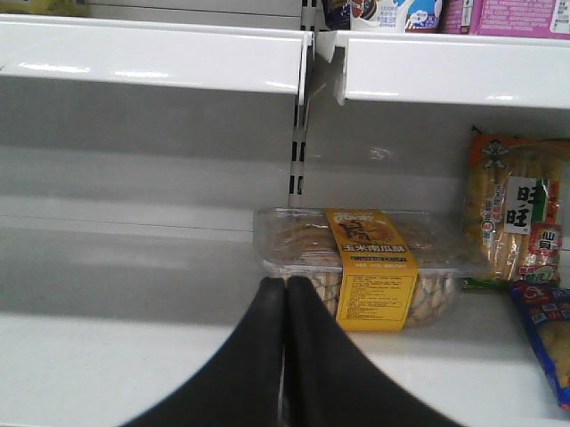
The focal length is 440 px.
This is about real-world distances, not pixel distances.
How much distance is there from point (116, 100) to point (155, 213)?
0.168m

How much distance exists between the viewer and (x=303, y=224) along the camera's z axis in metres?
0.513

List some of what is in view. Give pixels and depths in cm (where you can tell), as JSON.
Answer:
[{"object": "clear snack box", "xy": [356, 262]}, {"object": "shelf", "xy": [107, 356], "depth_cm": 42.2}]

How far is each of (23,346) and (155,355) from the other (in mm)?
129

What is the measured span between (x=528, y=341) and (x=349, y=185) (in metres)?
0.279

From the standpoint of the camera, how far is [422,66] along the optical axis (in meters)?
0.204

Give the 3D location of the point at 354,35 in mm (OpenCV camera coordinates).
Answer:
(33, -78, 210)

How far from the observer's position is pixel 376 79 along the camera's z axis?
0.205 meters

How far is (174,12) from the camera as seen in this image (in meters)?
0.551

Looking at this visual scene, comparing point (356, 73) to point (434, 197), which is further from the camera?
point (434, 197)

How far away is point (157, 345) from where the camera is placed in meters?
0.438

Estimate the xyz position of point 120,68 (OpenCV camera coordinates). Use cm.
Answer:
(-8.4, -6.8, 23.0)

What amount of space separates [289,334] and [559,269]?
0.649 m

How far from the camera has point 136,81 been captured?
0.754 feet

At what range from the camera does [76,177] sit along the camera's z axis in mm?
634

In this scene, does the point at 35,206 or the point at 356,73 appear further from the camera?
the point at 35,206

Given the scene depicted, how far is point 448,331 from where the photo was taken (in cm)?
47.7

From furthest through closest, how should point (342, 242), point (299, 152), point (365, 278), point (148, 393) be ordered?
1. point (299, 152)
2. point (342, 242)
3. point (365, 278)
4. point (148, 393)
